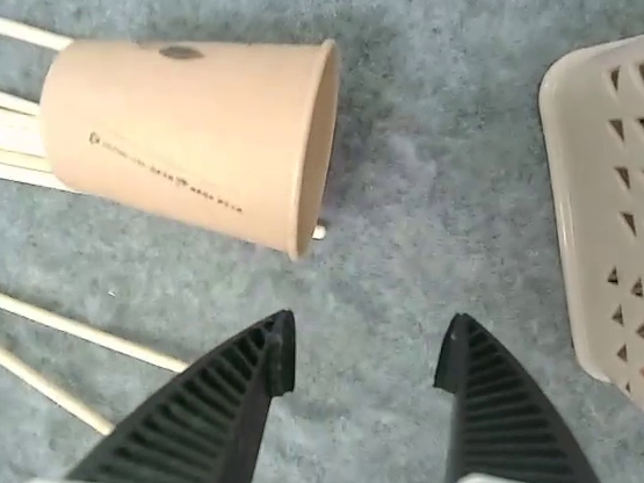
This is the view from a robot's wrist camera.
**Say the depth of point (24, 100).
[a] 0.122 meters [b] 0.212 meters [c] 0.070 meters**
[b] 0.212 meters

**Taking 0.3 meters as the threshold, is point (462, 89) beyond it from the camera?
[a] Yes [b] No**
[b] No

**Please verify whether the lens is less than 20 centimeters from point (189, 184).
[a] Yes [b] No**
[a] Yes

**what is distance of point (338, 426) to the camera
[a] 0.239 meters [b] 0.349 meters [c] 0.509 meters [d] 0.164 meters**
[a] 0.239 meters

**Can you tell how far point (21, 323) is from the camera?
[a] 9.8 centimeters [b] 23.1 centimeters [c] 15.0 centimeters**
[b] 23.1 centimeters

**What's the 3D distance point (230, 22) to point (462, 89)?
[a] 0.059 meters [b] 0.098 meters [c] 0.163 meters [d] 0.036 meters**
[b] 0.098 meters

